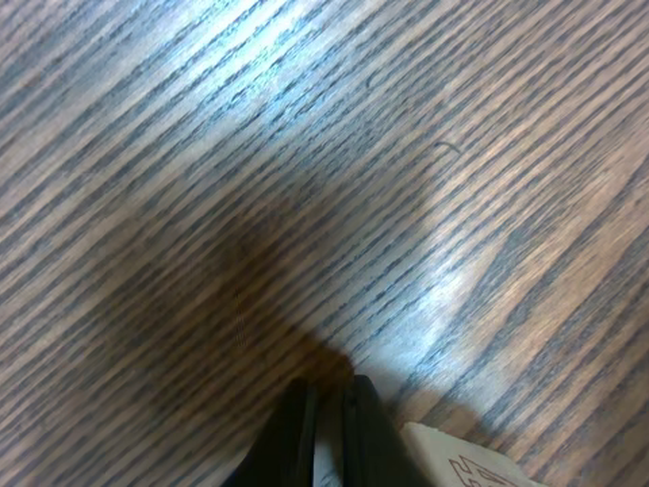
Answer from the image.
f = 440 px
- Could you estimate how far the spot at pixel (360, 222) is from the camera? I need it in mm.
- Approx. 93 mm
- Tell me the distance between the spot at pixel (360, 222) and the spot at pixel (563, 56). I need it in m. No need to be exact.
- Approx. 0.06 m
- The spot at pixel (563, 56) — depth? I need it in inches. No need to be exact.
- Approx. 4 in
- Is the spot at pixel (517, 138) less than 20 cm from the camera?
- Yes
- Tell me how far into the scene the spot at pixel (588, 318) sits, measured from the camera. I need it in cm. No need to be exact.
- Approx. 10 cm
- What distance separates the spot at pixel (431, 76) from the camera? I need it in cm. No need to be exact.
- Approx. 9 cm
